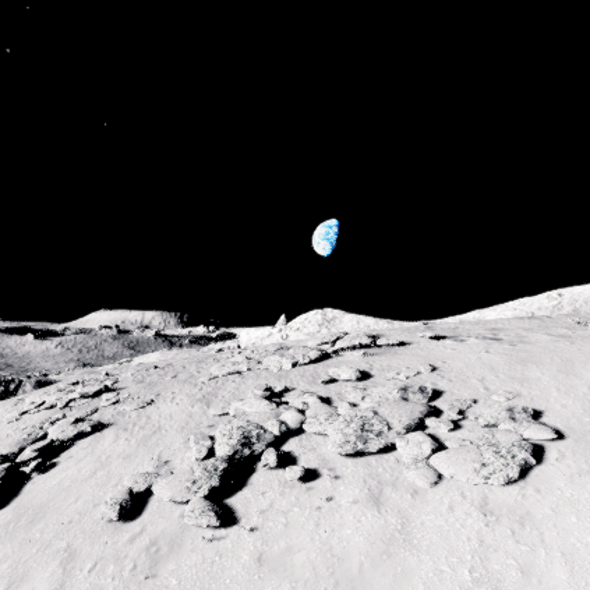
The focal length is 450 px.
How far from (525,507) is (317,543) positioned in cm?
389

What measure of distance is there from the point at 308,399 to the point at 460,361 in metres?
5.17

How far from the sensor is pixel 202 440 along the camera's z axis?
1222 centimetres

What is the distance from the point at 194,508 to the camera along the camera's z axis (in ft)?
31.9

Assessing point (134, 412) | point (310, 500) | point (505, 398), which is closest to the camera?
point (310, 500)

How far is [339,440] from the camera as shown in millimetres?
11058

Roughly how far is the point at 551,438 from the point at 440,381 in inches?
157

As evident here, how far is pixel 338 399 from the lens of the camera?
47.1 feet

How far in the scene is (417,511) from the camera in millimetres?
9130

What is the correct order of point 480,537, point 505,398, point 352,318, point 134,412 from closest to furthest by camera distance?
point 480,537, point 505,398, point 134,412, point 352,318

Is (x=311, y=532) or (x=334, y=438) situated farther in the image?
(x=334, y=438)

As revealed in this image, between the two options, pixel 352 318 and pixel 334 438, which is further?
pixel 352 318

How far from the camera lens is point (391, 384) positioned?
14.7m

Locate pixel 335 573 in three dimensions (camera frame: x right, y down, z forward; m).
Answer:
(0.65, 4.90, 7.92)

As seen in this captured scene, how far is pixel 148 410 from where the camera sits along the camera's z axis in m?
16.6

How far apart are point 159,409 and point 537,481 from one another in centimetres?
1217

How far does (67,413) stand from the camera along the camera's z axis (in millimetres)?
18985

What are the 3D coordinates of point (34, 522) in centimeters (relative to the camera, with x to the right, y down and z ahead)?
(-651, 571, 1028)

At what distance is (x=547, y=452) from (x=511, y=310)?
1542cm

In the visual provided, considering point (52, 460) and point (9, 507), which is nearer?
point (9, 507)

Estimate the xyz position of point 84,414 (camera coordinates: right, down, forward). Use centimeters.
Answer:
(-877, 505, 1743)

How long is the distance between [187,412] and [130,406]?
3.03 metres

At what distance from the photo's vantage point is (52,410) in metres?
20.3
